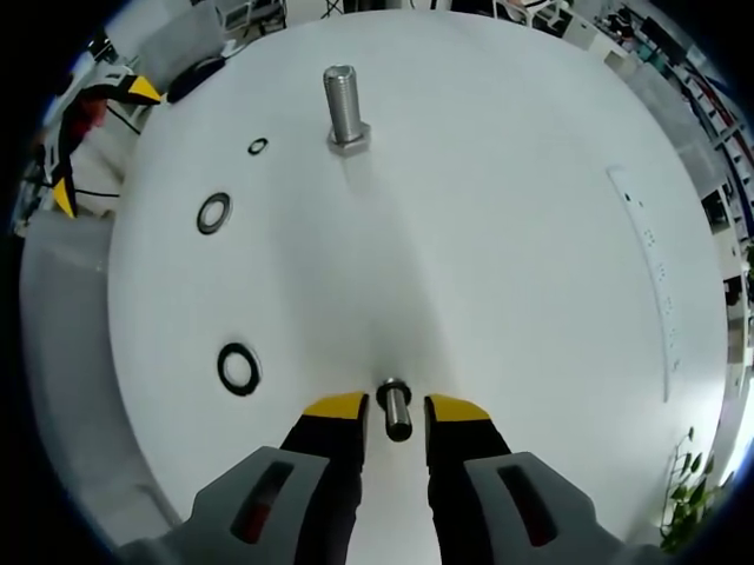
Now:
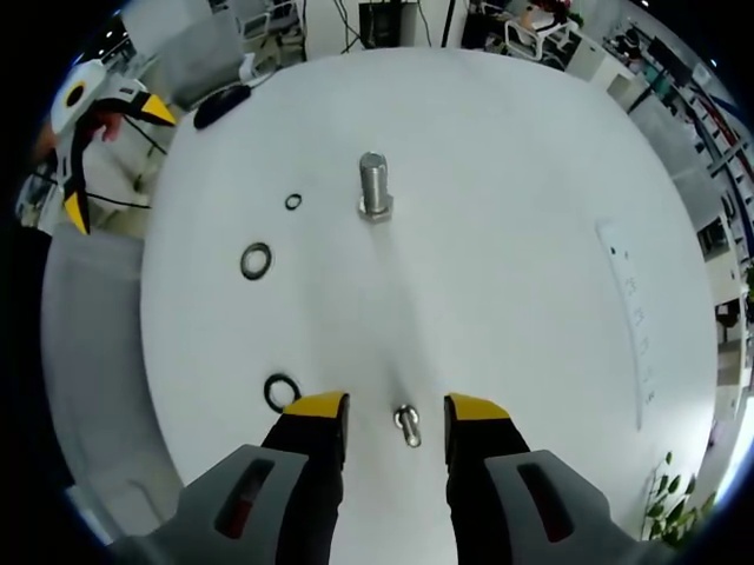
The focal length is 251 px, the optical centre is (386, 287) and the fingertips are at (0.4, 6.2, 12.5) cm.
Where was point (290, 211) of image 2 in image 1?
[254, 155]
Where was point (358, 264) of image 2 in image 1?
[328, 201]
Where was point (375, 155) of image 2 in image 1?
[342, 67]
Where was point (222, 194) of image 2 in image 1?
[187, 155]
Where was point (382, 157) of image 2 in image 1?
[351, 68]
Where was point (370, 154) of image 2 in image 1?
[336, 67]
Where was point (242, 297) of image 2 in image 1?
[197, 255]
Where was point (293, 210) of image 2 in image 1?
[258, 154]
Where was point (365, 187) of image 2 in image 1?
[333, 109]
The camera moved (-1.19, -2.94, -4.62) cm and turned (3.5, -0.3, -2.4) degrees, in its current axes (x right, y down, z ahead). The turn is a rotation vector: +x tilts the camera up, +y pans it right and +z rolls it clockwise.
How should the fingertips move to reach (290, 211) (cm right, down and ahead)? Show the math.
Same point in image 1: (254, 155)
Lens distortion: too large to triangulate
Estimated depth ~ 21.6 cm
Right of the camera ~ -9.0 cm
Down from the camera ~ -7.2 cm
Offset = (right, down, depth) - fingertips = (-9.0, -7.2, 21.6) - (0.4, 6.2, 12.5) = (-9.4, -13.4, 9.1) cm
Between the fingers? no
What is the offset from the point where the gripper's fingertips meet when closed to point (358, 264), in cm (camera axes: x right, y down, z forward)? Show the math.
Same point in image 1: (328, 201)
Lens distortion: too large to triangulate
Estimated depth ~ 20.5 cm
Right of the camera = (x - centre x) * depth / focal length = (358 - 386) * 20.5 / 251 = -2.3 cm
Down from the camera = (y - centre y) * depth / focal length = (264 - 287) * 20.5 / 251 = -1.9 cm
Offset = (right, down, depth) - fingertips = (-2.3, -1.9, 20.5) - (0.4, 6.2, 12.5) = (-2.7, -8.1, 8.0) cm
Between the fingers? no
